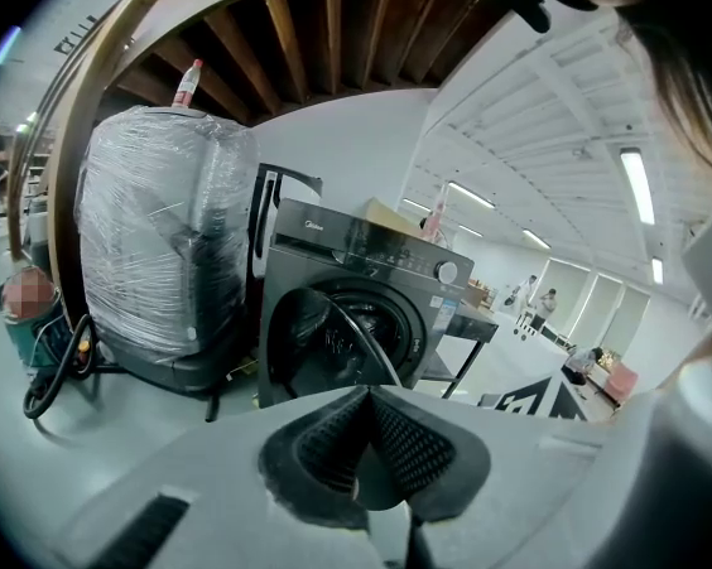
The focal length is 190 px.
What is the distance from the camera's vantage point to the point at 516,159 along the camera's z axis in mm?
1939

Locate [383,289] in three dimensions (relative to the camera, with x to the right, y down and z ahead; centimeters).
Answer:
(7.6, 1.4, 53.0)

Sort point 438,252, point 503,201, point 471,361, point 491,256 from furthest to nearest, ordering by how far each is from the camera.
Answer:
point 491,256 → point 503,201 → point 471,361 → point 438,252

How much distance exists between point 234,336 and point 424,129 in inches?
101.07

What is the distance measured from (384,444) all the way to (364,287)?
1.475 feet

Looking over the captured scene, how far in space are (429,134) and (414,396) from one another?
332.3cm

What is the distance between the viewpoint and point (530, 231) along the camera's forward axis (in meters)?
3.85

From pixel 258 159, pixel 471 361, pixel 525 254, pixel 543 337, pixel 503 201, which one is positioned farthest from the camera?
pixel 525 254

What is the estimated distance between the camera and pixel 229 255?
707 mm

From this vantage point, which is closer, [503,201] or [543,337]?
[543,337]

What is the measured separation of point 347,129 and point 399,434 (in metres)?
2.09

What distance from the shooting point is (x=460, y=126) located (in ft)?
6.38

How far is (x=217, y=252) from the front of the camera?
2.055ft

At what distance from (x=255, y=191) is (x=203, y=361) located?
1.08m

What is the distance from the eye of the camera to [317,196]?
135.4 cm

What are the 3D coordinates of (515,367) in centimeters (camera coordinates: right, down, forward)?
(264.2, 137.5, 240.4)

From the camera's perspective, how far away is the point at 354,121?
1.49 metres

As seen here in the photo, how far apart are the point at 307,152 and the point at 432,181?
3509 mm

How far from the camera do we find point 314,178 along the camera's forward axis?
132.5 centimetres

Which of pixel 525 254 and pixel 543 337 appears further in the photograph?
pixel 525 254

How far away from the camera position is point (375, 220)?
3.992 feet

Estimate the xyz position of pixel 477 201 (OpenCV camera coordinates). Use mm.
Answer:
(2800, -1975, 3768)
